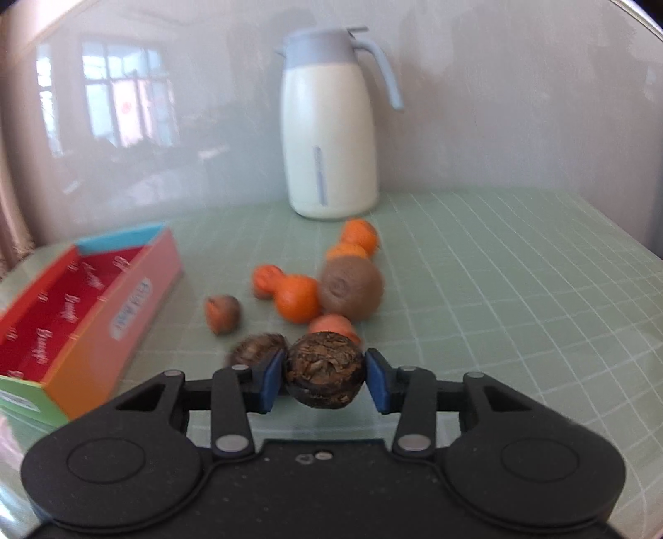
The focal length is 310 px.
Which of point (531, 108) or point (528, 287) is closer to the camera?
point (528, 287)

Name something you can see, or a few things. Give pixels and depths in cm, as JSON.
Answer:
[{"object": "larger orange mandarin", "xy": [297, 299], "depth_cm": 22.6}, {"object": "fuzzy brown kiwi", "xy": [352, 288], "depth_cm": 20.1}, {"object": "small brownish fruit", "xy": [223, 313], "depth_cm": 22.6}, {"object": "pale green gridded cloth", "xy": [497, 290], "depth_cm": 25.0}, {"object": "small orange fruit", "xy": [266, 280], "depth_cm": 26.8}]

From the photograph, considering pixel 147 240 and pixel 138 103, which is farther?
pixel 138 103

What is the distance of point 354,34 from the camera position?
0.373m

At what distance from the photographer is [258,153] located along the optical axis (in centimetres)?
48.6

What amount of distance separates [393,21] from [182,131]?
0.408 meters

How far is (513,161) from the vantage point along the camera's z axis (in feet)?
1.527

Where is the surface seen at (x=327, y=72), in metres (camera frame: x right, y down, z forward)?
(0.004, -0.257, 0.315)

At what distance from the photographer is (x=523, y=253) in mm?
298

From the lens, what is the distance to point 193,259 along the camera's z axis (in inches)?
14.13

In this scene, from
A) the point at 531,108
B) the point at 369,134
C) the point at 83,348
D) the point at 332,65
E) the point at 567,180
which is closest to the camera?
the point at 83,348

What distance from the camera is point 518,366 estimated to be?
0.177 meters

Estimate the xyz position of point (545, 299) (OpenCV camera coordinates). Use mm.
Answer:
(203, 16, 229)

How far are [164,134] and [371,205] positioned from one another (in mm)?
395

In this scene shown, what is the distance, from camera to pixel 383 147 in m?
0.473

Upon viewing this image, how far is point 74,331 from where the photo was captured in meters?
0.247

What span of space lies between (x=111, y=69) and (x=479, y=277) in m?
0.700

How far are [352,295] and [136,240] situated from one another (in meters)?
0.278
